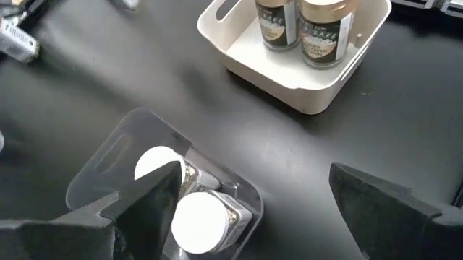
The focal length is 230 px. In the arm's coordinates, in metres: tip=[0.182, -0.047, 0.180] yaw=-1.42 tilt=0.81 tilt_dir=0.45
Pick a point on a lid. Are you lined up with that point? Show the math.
Lid: pixel (200, 221)
Where the gripper would land if it went straight down: (288, 205)
Offset right in the image ≈ -0.060 m
Offset up in the image ≈ -0.021 m
Image right, in the arm's axes = (cos(yaw), sin(yaw)) = (cos(-1.42), sin(-1.42)) = (0.150, -0.989)
Image up, in the arm's axes = (-sin(yaw), cos(yaw)) = (0.989, 0.150)
Move = offset right × image right + offset up × image up = -0.060 × (0.150, -0.989) + (-0.021) × (0.989, 0.150) = (-0.030, 0.056) m
Target = tip + move = (0.182, -0.047) + (-0.030, 0.056) = (0.152, 0.009) m
Distance to move = √((-0.030)² + 0.056²) = 0.064 m
Lined up (within 0.02 m)? 0.064 ≥ 0.02, so no
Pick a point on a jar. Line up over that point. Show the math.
Jar: pixel (327, 14)
Where the gripper would land if it went straight down: (288, 205)
Offset right in the image ≈ 0.061 m
Offset up in the image ≈ 0.172 m
Image right, in the arm's axes = (cos(yaw), sin(yaw)) = (cos(-1.42), sin(-1.42)) = (0.150, -0.989)
Image up, in the arm's axes = (-sin(yaw), cos(yaw)) = (0.989, 0.150)
Move = offset right × image right + offset up × image up = 0.061 × (0.150, -0.989) + 0.172 × (0.989, 0.150) = (0.179, -0.035) m
Target = tip + move = (0.182, -0.047) + (0.179, -0.035) = (0.361, -0.082) m
Distance to move = √(0.179² + (-0.035)²) = 0.182 m
Lined up before moving (within 0.02 m)? 0.182 ≥ 0.02, so no
